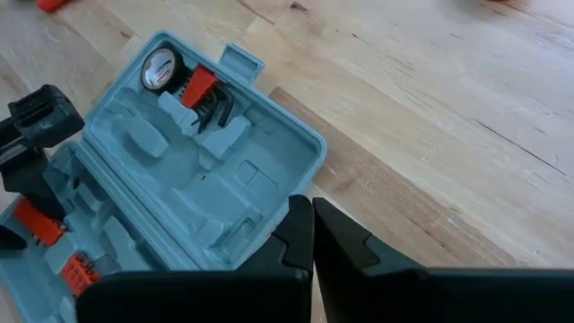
Please verify whether the lens is less than 0.15 m from the round gauge at (x=159, y=68). Format: JSON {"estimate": false}
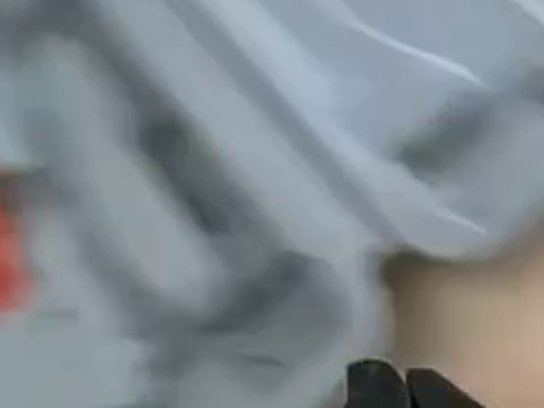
Please verify whether the lens is less than 0.2 m from the case at (x=188, y=166). Format: JSON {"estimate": true}
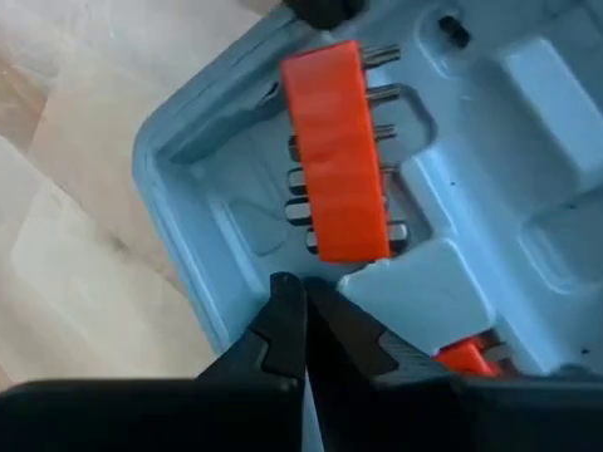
Please verify whether the lens is less than 0.044 m from the grey moulding at (x=401, y=283). Format: JSON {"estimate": false}
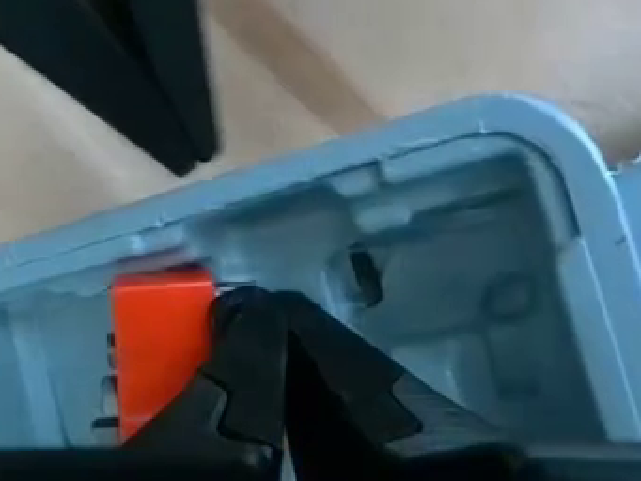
Please verify whether the lens is less than 0.057 m from the orange block at (x=158, y=341). Format: JSON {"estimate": false}
